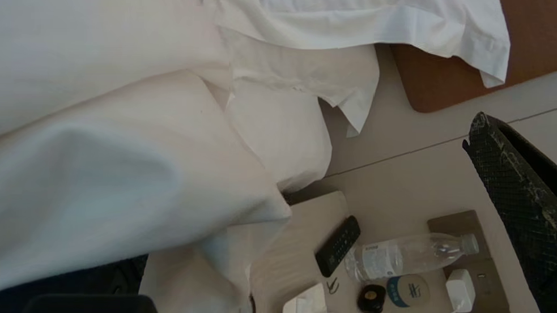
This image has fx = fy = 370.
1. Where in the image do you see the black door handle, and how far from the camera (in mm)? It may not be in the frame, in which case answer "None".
None
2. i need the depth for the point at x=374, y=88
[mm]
747 mm.
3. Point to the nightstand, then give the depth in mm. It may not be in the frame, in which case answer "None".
x=302, y=250, 617 mm
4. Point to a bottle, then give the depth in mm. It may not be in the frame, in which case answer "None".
x=412, y=255, 646 mm
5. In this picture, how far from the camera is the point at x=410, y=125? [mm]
730 mm.
